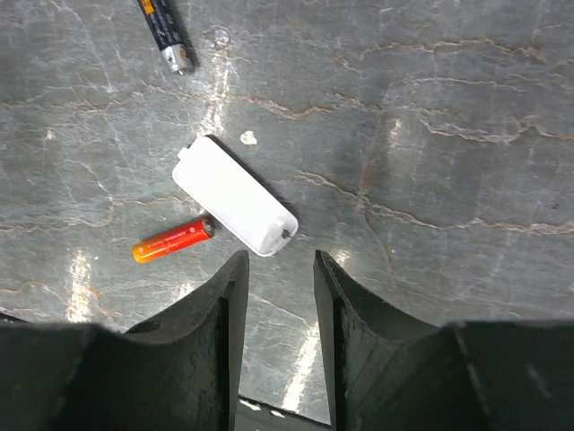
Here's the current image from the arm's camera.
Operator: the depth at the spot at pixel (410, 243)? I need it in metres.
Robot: 0.16 m
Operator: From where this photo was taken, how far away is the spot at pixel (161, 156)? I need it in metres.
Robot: 0.16 m
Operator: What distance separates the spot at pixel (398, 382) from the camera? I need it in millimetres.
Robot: 53 mm
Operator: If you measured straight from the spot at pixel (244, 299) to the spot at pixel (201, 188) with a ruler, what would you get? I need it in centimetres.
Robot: 6 cm
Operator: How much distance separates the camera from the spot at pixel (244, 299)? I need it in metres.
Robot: 0.14 m
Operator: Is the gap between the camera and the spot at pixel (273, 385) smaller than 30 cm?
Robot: Yep
